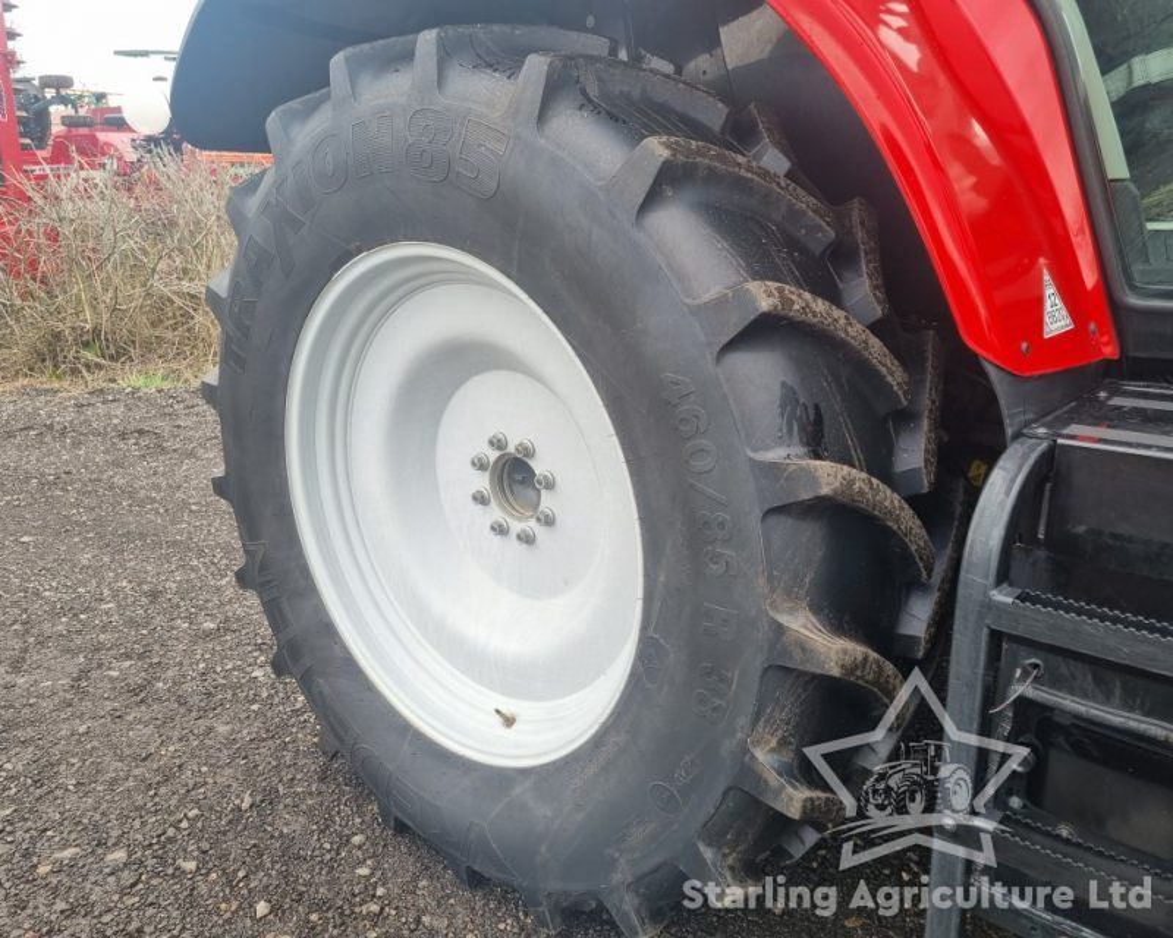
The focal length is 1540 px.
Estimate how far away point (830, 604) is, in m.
2.472
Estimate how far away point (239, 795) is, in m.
3.361
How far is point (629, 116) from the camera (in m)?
2.565
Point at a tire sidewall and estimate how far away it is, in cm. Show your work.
Position in the image: (666, 474)
Endpoints: (384, 104), (642, 866)
Apparent size = √((642 - 384)² + (866 - 104)²) = 804 px
True size ≈ 138.2 cm
Distance = focal length × true size / apparent size = 1540 × 138.2 / 804 = 264.7 cm
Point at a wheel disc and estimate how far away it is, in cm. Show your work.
Position in the image: (462, 503)
Endpoints: (383, 248), (546, 758)
Apparent size = √((546 - 383)² + (758 - 248)²) = 535 px
True size ≈ 107.4 cm
Distance = focal length × true size / apparent size = 1540 × 107.4 / 535 = 309.2 cm
